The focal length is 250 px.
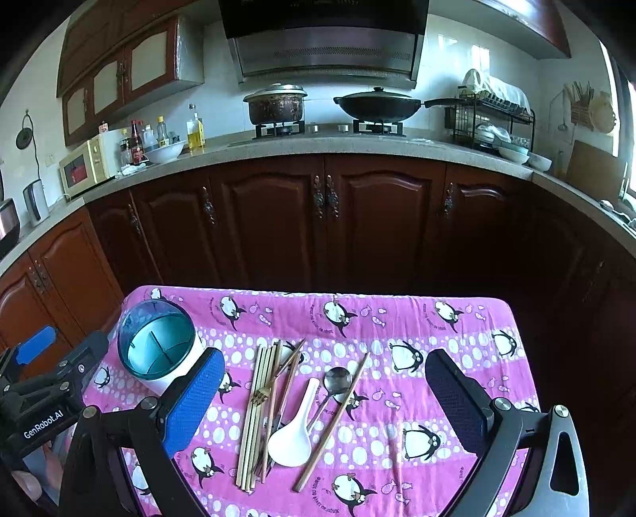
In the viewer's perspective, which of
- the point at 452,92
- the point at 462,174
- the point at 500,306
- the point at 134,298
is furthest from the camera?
the point at 452,92

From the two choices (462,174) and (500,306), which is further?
(462,174)

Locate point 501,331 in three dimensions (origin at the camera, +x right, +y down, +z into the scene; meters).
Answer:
(0.329, 0.088, 0.350)

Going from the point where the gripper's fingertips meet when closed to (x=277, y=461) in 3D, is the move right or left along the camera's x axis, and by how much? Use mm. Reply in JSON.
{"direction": "left", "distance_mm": 55}

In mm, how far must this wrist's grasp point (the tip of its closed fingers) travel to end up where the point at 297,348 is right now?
267

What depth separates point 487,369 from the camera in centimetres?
31.7

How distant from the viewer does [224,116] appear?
1033mm

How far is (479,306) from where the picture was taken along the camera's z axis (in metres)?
0.385

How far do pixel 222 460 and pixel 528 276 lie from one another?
3.672 ft

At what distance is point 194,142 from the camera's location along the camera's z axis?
937mm

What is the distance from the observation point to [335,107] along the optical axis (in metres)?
0.998

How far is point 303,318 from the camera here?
41.1cm

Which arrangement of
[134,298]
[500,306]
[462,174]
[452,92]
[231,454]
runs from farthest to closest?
[452,92] > [462,174] > [134,298] > [500,306] > [231,454]

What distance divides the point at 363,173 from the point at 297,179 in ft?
0.682

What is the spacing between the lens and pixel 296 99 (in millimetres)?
736

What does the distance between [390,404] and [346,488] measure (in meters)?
0.138

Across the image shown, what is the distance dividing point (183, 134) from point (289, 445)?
5.051 feet

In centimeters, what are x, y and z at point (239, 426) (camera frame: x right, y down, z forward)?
(-11.4, 20.2, 28.8)

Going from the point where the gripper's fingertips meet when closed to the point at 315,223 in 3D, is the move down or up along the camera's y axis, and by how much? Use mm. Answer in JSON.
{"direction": "up", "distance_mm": 241}

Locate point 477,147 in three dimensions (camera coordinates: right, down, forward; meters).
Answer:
(0.741, -0.638, 0.853)

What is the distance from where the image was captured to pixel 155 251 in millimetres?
921

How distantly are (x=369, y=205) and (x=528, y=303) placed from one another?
78.5cm

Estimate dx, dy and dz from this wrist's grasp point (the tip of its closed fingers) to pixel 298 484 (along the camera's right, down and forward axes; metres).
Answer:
(-0.028, 0.207, 0.093)

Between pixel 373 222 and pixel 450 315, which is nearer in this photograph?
pixel 450 315

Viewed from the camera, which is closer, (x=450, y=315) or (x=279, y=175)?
(x=450, y=315)

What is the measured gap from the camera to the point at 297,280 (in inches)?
38.62

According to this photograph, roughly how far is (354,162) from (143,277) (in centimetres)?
111.9
